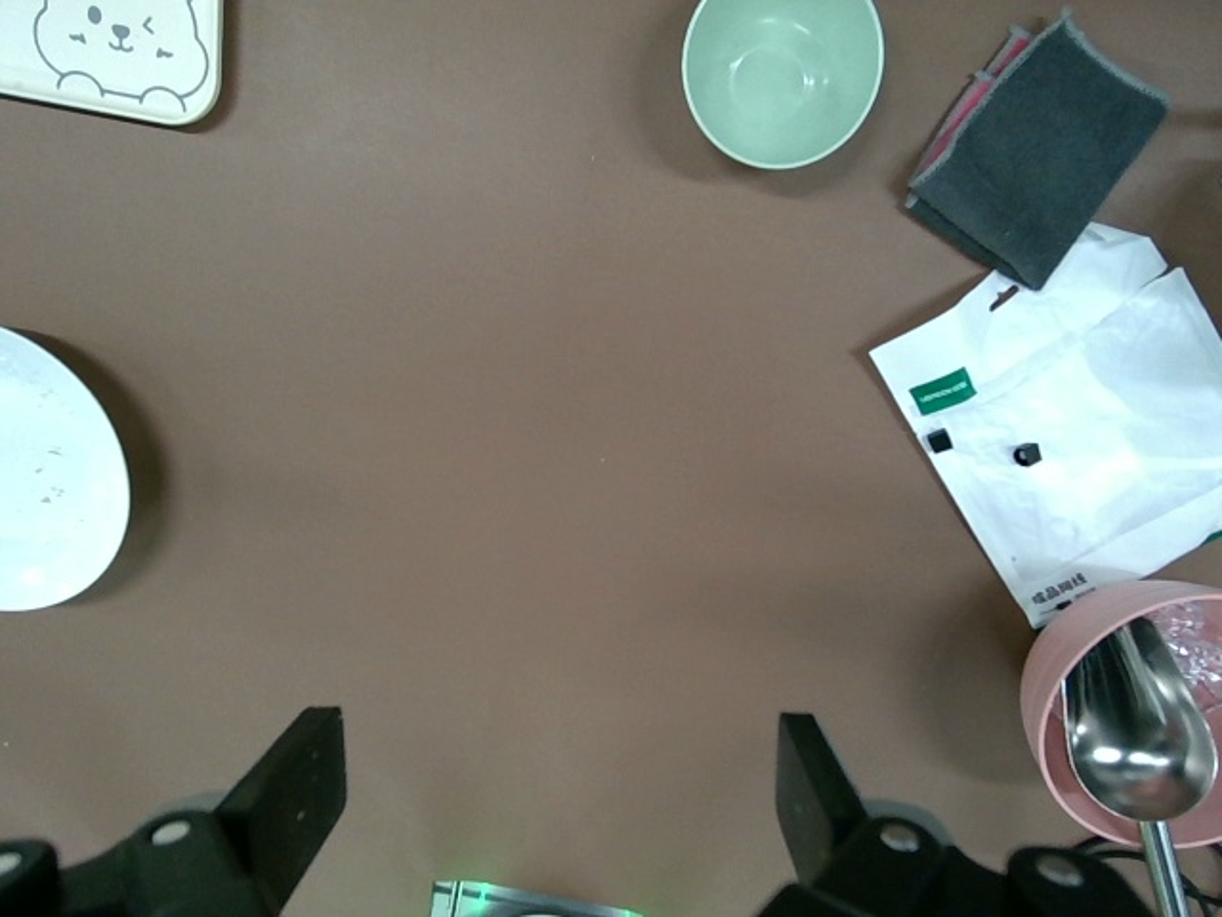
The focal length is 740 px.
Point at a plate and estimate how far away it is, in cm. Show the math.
Pixel: (65, 491)
Endpoints: (64, 367), (64, 600)
Apparent size = 600 − 367 = 233 px
Actual size ≈ 18.0 cm
Depth = focal length × actual size ÷ apparent size = 740 × 18.0 ÷ 233 = 57.2 cm
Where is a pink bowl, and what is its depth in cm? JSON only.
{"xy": [1114, 606], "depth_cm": 51.0}
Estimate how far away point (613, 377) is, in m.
0.55
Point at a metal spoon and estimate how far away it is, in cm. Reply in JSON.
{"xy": [1142, 753], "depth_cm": 53.2}
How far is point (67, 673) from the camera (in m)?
0.62
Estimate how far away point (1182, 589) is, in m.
0.50
